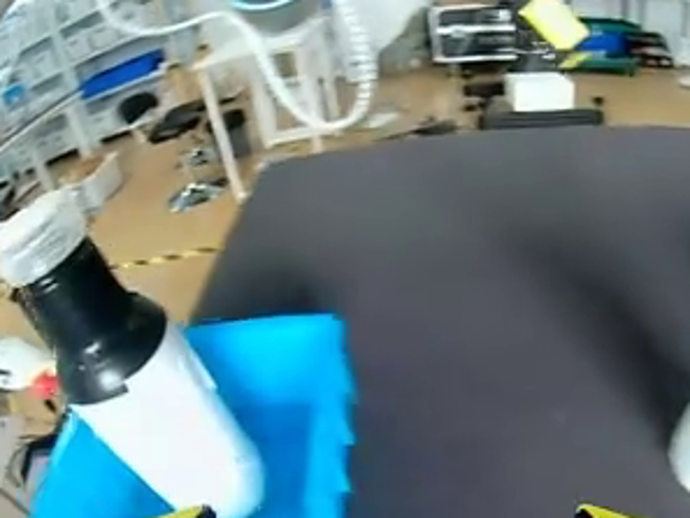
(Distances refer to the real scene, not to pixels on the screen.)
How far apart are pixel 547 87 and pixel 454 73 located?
128.0 cm

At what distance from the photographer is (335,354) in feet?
0.879

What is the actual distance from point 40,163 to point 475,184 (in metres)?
3.555

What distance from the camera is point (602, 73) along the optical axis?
3247mm

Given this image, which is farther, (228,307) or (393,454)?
(228,307)

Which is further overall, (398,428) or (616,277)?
(616,277)

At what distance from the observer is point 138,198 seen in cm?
275.0

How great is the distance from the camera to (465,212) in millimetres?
480

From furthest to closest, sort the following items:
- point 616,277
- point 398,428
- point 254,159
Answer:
point 254,159 > point 616,277 > point 398,428

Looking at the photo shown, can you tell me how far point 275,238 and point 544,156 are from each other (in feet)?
1.087

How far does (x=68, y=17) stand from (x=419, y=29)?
9.754 feet

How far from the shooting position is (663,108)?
2.597m

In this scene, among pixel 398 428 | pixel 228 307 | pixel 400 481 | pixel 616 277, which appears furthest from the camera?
pixel 228 307

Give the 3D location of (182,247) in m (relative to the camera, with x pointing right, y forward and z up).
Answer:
(-0.730, 2.134, 0.071)

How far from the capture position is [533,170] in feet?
1.749

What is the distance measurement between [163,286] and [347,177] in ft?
5.011

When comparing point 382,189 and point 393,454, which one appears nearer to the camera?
point 393,454

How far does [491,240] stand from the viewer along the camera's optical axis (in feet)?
1.429

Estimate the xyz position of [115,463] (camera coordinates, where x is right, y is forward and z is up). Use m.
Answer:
(-0.156, 0.278, -0.125)

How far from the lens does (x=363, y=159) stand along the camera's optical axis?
626 mm

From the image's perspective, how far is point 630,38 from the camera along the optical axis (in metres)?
3.236

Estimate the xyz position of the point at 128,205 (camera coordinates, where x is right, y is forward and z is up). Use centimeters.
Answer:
(-127.9, 271.4, 35.4)

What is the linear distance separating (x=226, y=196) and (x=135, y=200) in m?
0.704
